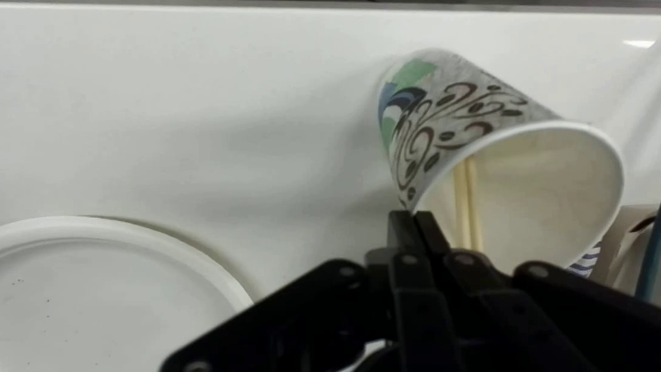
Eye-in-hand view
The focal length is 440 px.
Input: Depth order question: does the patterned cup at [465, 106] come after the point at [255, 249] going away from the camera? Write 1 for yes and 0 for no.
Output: 0
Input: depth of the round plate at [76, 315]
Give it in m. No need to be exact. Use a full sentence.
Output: The distance between the lens and the round plate at [76, 315] is 0.31m.
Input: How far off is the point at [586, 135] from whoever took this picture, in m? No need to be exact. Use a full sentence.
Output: The distance between the lens and the point at [586, 135] is 0.17m.
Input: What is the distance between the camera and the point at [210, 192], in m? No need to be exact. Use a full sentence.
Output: In camera coordinates, the point at [210, 192] has a depth of 0.28m.
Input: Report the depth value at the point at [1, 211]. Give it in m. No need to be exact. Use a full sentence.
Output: Looking through the camera, the point at [1, 211] is about 0.27m away.
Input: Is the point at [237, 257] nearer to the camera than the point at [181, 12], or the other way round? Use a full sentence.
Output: Between the point at [181, 12] and the point at [237, 257], the lens is nearest to the point at [181, 12].
